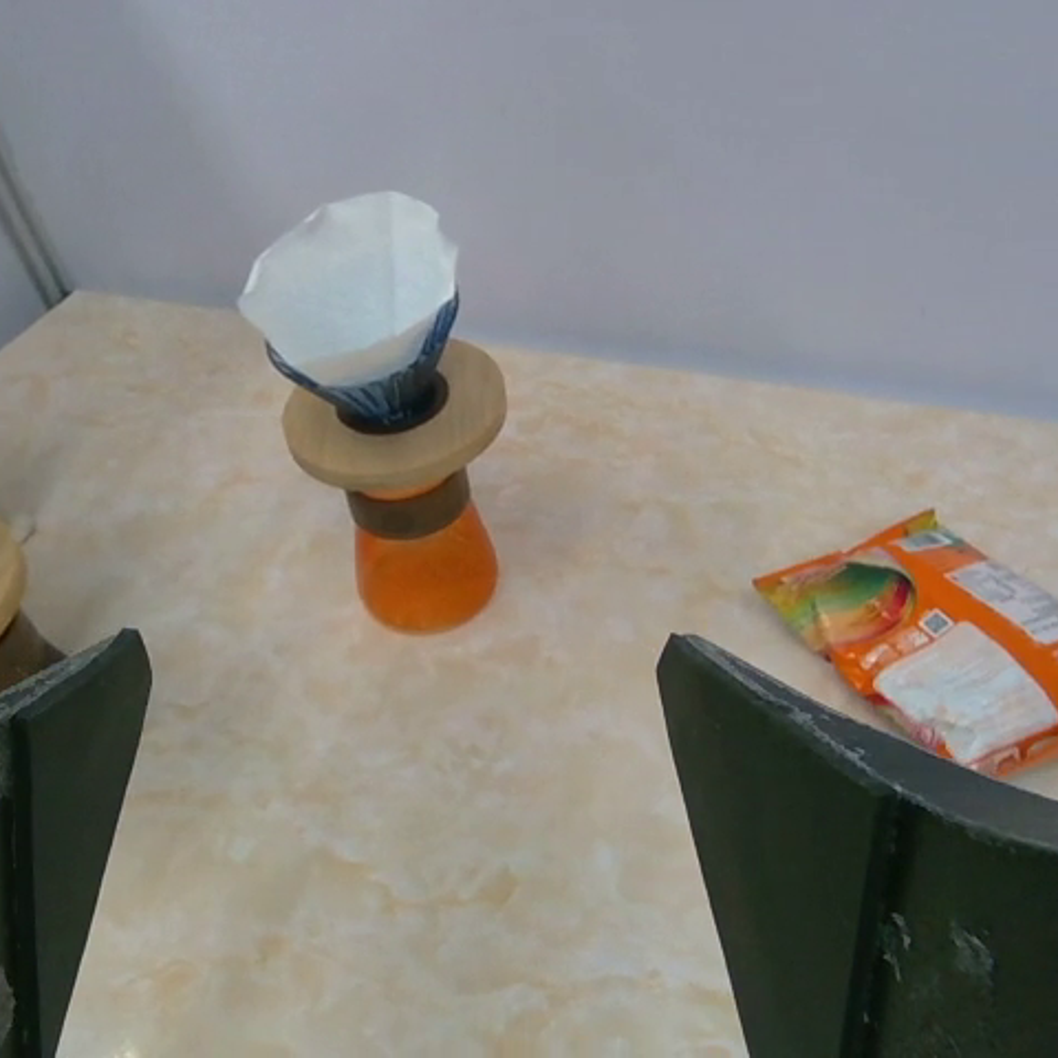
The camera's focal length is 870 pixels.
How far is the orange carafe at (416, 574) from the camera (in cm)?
52.6
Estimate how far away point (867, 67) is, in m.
0.487
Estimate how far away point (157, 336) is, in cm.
83.3
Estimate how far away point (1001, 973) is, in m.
0.064
